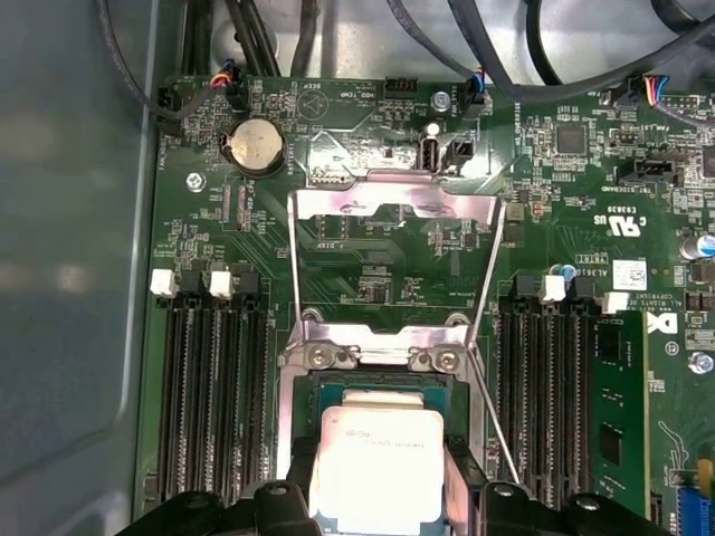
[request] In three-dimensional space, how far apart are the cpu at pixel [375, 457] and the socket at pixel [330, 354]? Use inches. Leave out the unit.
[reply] 1.5
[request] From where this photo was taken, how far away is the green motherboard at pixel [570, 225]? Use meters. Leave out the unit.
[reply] 0.171
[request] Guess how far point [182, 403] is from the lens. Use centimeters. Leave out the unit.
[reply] 16.4
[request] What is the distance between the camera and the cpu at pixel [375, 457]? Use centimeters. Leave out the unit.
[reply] 15.1
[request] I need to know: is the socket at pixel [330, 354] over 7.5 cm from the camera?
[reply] yep
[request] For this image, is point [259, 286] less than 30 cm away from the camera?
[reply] yep
